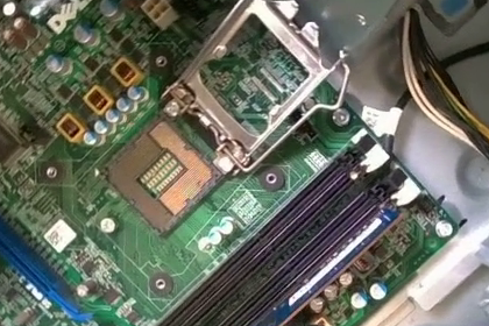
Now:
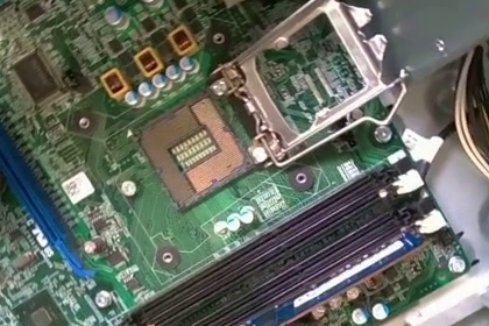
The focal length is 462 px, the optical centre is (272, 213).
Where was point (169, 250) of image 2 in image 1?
[160, 277]
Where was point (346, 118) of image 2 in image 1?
[300, 110]
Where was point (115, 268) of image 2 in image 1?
[113, 305]
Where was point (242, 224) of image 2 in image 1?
[224, 235]
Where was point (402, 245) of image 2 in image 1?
[380, 222]
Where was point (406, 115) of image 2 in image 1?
[361, 93]
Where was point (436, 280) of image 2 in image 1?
[427, 248]
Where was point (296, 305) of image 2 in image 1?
[291, 303]
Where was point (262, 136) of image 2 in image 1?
[224, 146]
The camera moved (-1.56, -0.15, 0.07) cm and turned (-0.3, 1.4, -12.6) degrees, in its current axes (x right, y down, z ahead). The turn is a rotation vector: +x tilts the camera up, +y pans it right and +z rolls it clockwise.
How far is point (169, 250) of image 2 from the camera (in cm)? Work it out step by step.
Match in image 1: (160, 277)
Lens distortion: small
Without the rotation = (160, 277) rotated by (0.3, -1.4, 12.6) degrees = (137, 248)
Shift in x = 137 - 169 = -32 px
Pixels from centre = 137 - 272 = -135 px
Depth = (focal length * move right - pixels from centre * move ahead) / shift = (462 * (-1.56) - (-135) * 0.07) / (-32) = (-720.72 - (-9.45)) / (-32) = -711.27 / (-32) = 22.2 cm
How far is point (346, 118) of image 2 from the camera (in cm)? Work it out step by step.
Match in image 1: (300, 110)
Lens distortion: small
Without the rotation = (300, 110) rotated by (0.3, -1.4, 12.6) degrees = (311, 115)
Shift in x = 311 - 346 = -35 px
Pixels from centre = 311 - 272 = 39 px
Depth = (focal length * move right - pixels from centre * move ahead) / shift = (462 * (-1.56) - 39 * 0.07) / (-35) = (-720.72 - 2.73) / (-35) = -723.45 / (-35) = 20.7 cm
